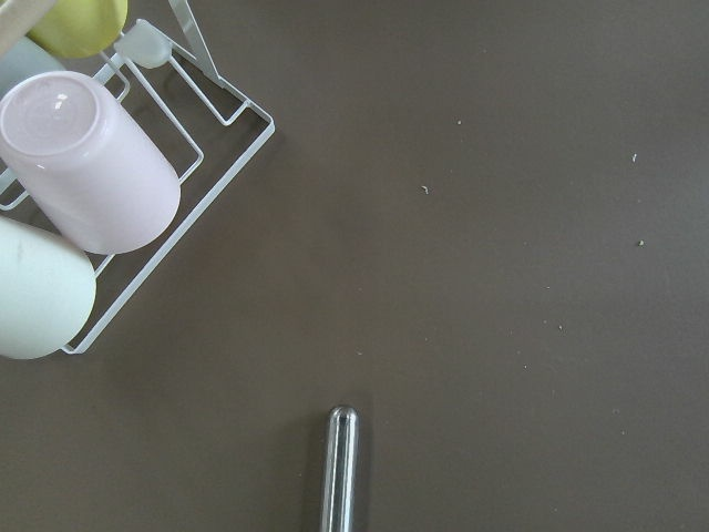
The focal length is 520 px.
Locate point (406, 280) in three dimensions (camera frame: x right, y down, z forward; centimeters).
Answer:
(4.0, 0.9, 40.0)

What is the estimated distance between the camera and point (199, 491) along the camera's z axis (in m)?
0.370

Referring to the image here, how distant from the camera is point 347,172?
1.349 feet

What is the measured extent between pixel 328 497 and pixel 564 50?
40.3cm

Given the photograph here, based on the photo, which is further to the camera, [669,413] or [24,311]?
[669,413]

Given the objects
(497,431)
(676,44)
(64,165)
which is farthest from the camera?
(676,44)

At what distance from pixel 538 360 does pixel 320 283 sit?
17.8 cm

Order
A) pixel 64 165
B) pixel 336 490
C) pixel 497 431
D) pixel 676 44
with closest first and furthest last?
pixel 64 165 → pixel 336 490 → pixel 497 431 → pixel 676 44

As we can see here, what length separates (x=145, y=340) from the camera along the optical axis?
0.384 meters

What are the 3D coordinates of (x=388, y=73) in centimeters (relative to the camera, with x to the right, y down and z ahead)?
(2.7, -16.1, 42.6)

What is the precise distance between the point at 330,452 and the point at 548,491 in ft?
0.543

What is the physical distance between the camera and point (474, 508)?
0.377m

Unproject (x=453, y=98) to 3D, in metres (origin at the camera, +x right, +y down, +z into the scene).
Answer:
(0.081, -0.141, 0.425)

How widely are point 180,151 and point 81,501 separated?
0.268 m

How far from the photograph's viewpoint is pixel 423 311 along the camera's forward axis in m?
0.397

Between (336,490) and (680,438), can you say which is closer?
(336,490)

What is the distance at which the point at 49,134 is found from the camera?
23.7 centimetres

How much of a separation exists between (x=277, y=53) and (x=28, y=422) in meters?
0.341

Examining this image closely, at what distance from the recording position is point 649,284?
408 millimetres

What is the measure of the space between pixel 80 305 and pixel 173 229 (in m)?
0.119

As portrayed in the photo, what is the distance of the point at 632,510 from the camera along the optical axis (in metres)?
0.381

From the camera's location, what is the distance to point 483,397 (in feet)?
1.277
